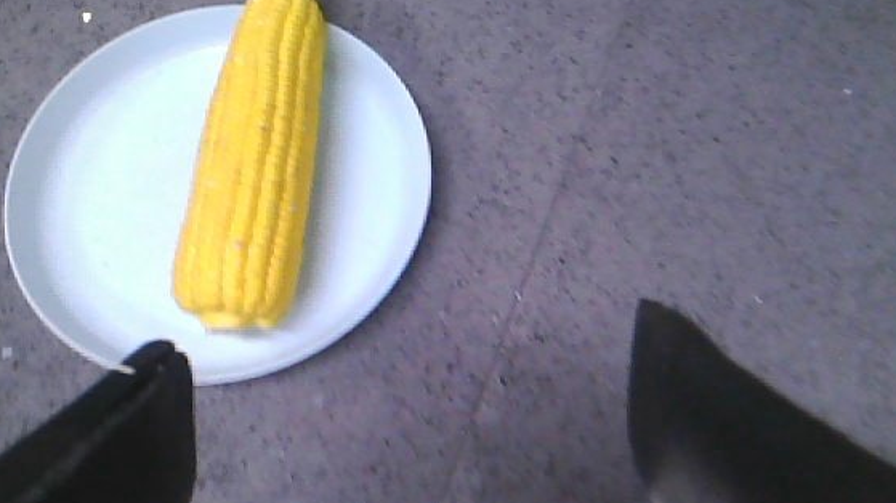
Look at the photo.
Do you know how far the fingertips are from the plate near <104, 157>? around 29.2 centimetres
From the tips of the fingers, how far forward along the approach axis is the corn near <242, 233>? around 17.7 centimetres
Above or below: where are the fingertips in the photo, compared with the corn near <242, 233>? below
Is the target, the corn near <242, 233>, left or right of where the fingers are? left
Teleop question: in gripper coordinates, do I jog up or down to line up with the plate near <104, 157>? down
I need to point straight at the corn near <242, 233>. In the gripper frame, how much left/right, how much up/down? 6.5 centimetres to the left, 5.6 centimetres down
